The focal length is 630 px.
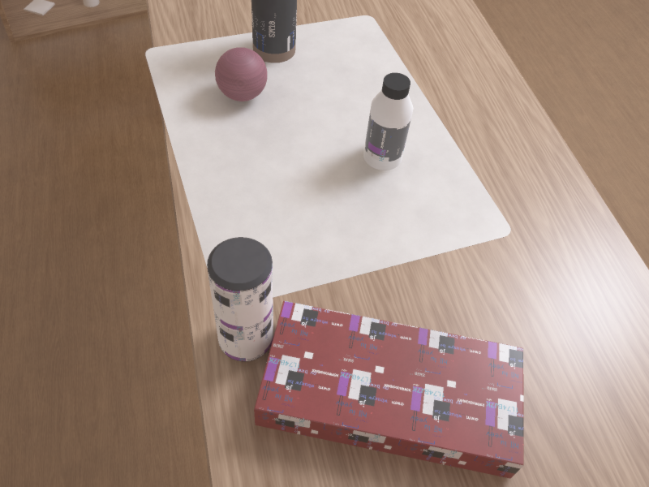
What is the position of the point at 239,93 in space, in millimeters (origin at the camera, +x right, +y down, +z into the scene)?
(-106, -187, 786)

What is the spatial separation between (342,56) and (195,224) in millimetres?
356

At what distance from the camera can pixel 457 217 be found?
0.73m

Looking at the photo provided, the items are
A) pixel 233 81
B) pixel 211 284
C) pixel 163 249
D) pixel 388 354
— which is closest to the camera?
pixel 211 284

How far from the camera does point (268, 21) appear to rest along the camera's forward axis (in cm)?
82.2

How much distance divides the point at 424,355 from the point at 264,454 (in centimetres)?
16.8

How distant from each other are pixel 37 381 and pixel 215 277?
4.107ft

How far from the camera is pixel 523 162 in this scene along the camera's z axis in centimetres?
78.8

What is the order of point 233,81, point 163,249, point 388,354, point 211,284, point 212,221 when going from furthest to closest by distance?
point 163,249
point 233,81
point 212,221
point 388,354
point 211,284

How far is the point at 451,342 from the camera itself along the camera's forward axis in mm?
585

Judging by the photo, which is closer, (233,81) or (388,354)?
(388,354)

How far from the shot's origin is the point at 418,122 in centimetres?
81.9

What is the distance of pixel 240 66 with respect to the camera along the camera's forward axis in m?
0.77

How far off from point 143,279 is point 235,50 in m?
1.09

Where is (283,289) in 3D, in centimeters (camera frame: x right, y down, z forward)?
(-4.3, 4.8, 65.3)

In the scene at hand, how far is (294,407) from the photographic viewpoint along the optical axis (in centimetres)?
53.8

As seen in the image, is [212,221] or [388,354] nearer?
[388,354]

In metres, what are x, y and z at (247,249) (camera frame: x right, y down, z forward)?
(-0.064, 0.005, 0.516)

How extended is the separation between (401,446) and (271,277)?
0.605ft

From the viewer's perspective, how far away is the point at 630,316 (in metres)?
0.66

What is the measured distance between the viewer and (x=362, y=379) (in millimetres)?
557

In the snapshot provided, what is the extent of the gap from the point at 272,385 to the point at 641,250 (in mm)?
1698
